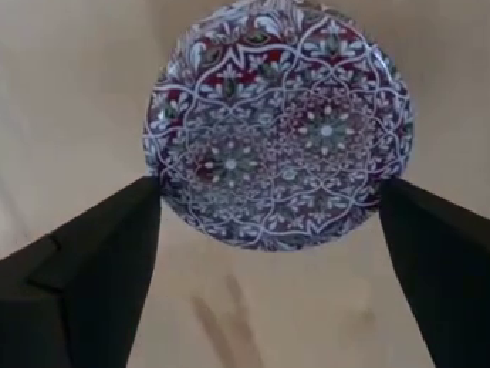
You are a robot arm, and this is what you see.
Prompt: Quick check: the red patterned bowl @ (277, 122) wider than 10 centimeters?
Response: no

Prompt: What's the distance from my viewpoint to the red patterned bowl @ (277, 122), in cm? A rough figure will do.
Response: 10 centimeters

